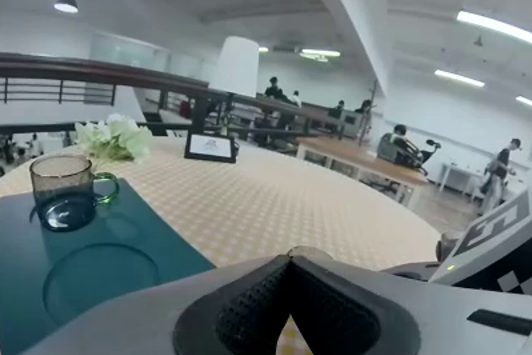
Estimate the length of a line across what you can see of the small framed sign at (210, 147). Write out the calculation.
True span ≈ 14.9 cm
Endpoints: (185, 144), (236, 151)
Span in pixels = √((236 - 185)² + (151 - 144)²) = 51 px
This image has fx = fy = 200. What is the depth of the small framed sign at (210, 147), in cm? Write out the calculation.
Depth = focal length × true span / span in pixels = 200 × 14.9 / 51 = 58.4 cm
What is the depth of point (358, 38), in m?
2.26
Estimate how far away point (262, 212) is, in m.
0.35
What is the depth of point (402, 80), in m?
4.99
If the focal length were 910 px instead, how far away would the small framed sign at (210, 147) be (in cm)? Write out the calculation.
Depth = focal length × true span / span in pixels = 910 × 14.9 / 51 = 265.9 cm
